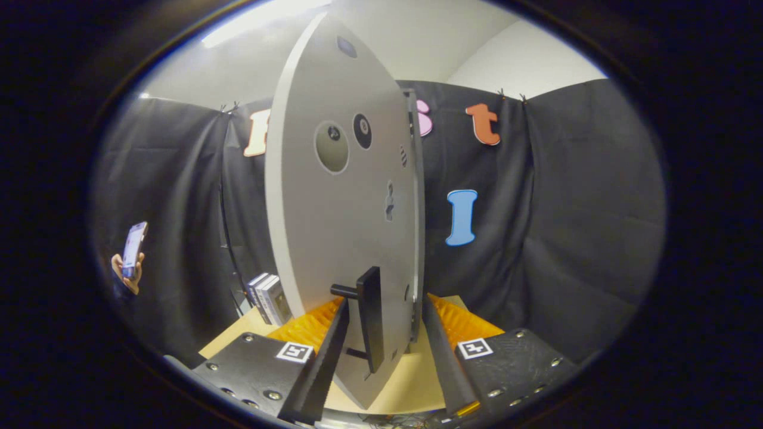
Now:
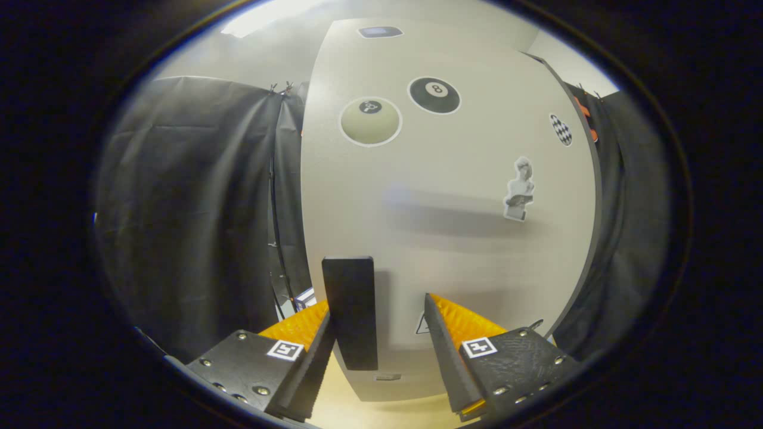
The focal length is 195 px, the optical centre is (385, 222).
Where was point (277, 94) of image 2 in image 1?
[225, 114]
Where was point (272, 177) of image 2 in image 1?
[221, 191]
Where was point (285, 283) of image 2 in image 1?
[238, 279]
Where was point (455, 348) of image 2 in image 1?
on the gripper
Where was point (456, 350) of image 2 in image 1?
on the gripper
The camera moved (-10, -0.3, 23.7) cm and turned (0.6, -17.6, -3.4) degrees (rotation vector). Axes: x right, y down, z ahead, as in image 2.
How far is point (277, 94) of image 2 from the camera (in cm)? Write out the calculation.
Same point in image 1: (225, 114)
Lens distortion: too large to triangulate
Depth ≈ 59.7 cm
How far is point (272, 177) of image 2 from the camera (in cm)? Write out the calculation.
Same point in image 1: (221, 191)
Lens distortion: too large to triangulate
Depth ≈ 62.5 cm
